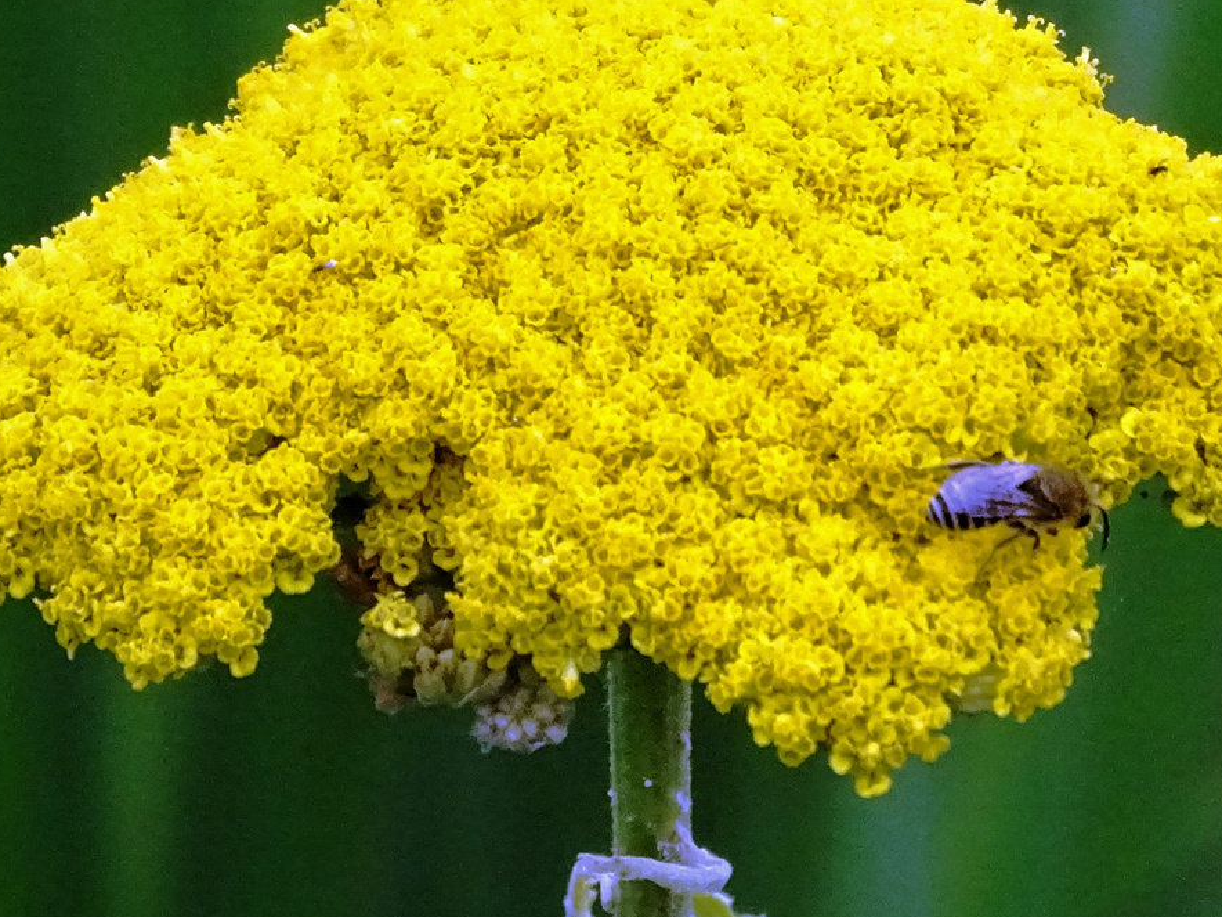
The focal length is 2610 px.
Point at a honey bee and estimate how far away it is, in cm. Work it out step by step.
Pixel: (1018, 499)
Edge pixels: (935, 495), (1102, 506)
Span in the image = sqrt((1102 - 935)^2 + (506 - 495)^2) = 167 px
True span ≈ 1.1 cm
Distance from the camera = focal length * true span / span in the image = 2610 * 1.1 / 167 = 17.2 cm
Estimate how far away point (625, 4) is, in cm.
19.5
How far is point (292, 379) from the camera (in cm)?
17.9
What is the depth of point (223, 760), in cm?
23.2
